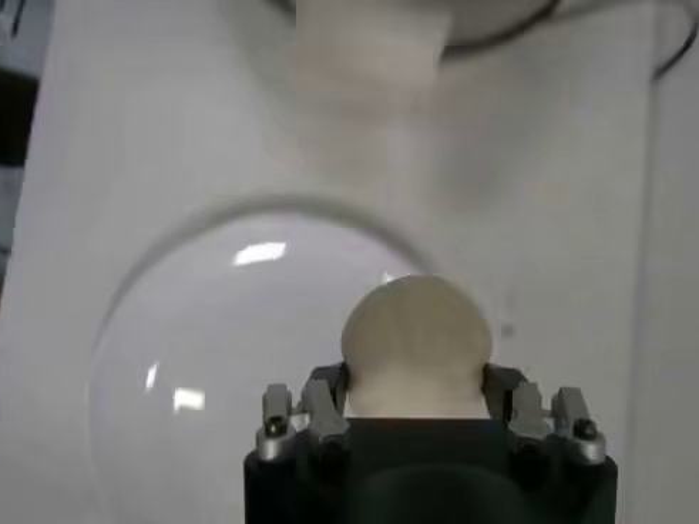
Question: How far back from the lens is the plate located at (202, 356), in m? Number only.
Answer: 0.412

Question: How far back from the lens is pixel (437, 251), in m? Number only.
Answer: 0.446

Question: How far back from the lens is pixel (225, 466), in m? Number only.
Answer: 0.410

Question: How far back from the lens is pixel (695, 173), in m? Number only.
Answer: 0.475

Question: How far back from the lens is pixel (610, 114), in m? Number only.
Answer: 0.472

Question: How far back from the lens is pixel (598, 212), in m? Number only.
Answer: 0.466

